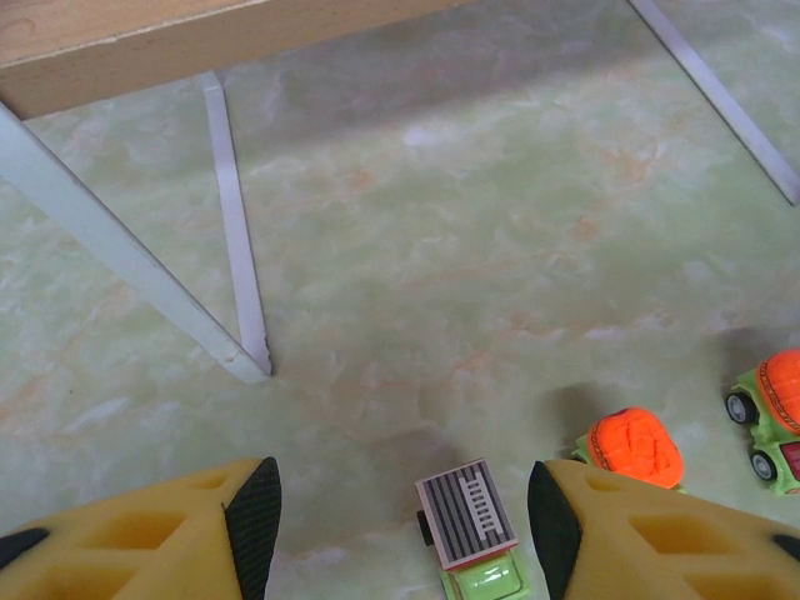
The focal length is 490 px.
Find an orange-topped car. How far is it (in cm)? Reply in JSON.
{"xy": [763, 400], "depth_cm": 18.7}
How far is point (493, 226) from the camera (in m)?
0.253
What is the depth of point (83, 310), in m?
0.250
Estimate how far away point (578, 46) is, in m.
0.307
